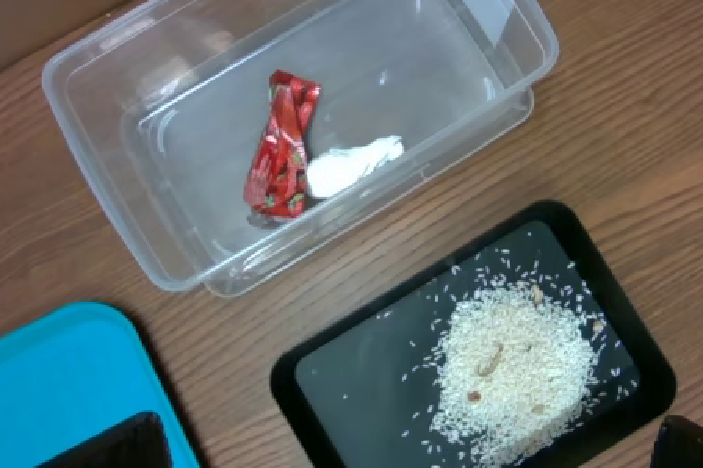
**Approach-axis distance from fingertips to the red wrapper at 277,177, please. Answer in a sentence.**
Moving straight along its axis, the tool tip reaches the level of the red wrapper at 277,177 after 31.8 centimeters.

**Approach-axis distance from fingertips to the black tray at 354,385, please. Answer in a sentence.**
Moving straight along its axis, the tool tip reaches the level of the black tray at 354,385 after 26.7 centimeters.

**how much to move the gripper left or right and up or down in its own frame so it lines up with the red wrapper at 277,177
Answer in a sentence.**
The in-plane displacement from the gripper axis to the red wrapper at 277,177 amounts to 10.5 centimeters left and 3.9 centimeters down.

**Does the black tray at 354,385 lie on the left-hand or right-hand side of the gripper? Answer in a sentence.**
The side of the gripper that the black tray at 354,385 is on is the left.

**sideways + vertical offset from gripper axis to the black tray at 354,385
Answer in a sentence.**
In gripper coordinates, pointing the fingers straight at the black tray at 354,385 calls for a shift of 4.6 centimeters left and 20.2 centimeters down.

